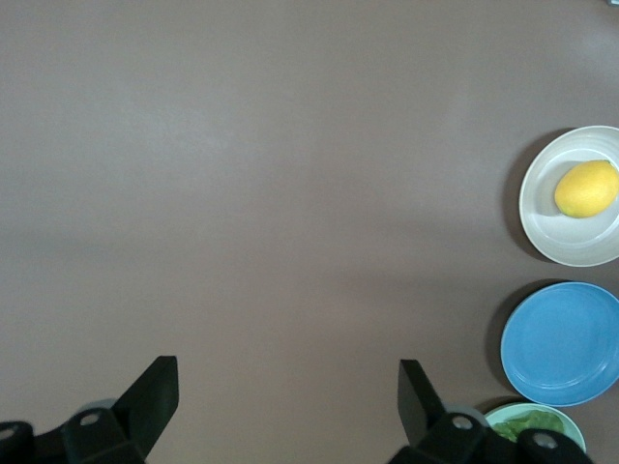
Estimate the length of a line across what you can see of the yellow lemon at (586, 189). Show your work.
Physical span ≈ 7.3 cm
Endpoints: (586, 161), (586, 217)
Span in pixels = 217 − 161 = 56 px
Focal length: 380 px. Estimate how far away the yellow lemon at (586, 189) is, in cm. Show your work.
Distance from the camera = focal length × physical span ÷ span in pixels = 380 × 7.3 ÷ 56 = 49.5 cm
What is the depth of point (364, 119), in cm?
52.4
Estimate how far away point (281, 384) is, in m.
0.579
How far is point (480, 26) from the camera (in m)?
0.507
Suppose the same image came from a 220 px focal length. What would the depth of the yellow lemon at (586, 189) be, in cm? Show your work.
Distance from the camera = focal length × physical span ÷ span in pixels = 220 × 7.3 ÷ 56 = 28.7 cm
